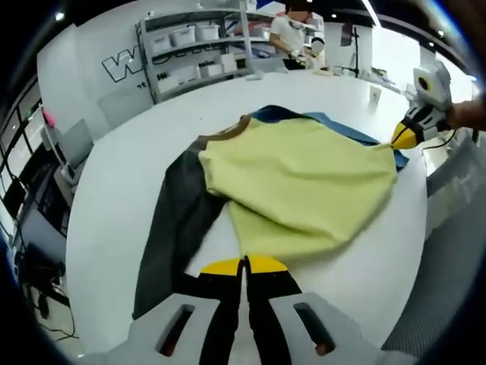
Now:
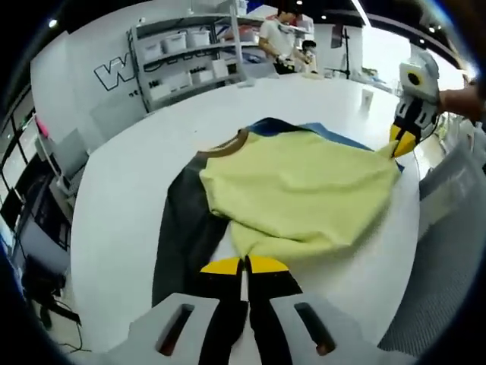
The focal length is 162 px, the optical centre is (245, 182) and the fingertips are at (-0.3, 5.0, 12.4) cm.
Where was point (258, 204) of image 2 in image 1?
[257, 186]
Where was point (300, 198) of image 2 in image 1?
[301, 180]
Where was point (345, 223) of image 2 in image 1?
[346, 216]
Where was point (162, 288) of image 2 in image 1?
[149, 270]
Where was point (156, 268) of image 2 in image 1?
[146, 250]
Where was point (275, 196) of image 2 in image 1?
[275, 179]
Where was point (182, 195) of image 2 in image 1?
[180, 175]
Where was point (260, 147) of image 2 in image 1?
[261, 133]
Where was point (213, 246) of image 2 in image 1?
[207, 226]
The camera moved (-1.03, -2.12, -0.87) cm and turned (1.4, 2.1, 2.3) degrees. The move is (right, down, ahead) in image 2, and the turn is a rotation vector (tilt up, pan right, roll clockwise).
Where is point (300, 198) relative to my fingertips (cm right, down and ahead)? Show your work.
In image 1: (301, 180)
Lens distortion: small
Without the rotation = (301, 180) rotated by (-1.4, -2.1, -2.3) degrees = (294, 182)
Shift in y = 182 - 198 = -16 px
Pixels from centre = 182 - 182 = 0 px
Depth = (focal length × move down - pixels from centre × move ahead) / shift = (162 × (-2.12) - 0 × (-0.87)) / (-16) = (-343.44 - 0) / (-16) = -343.44 / (-16) = 21.5 cm
Right of the camera ≈ 7.5 cm
Down from the camera ≈ 2.2 cm
From the fingertips = (right, down, depth) - fingertips = (7.5, 2.2, 21.5) - (-0.3, 5.0, 12.4) = (7.8, -2.8, 9.1) cm
Is that point where the fingertips would close? no
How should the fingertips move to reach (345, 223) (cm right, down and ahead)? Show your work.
In image 1: (346, 216)
Lens distortion: too large to triangulate
Depth by eye ≈ 15.6 cm
Right of the camera ≈ 11.5 cm
Down from the camera ≈ 4.8 cm
From the fingertips = (right, down, depth) - fingertips = (11.5, 4.8, 15.6) - (-0.3, 5.0, 12.4) = (11.8, -0.2, 3.2) cm
Is that point where the fingertips would close? no
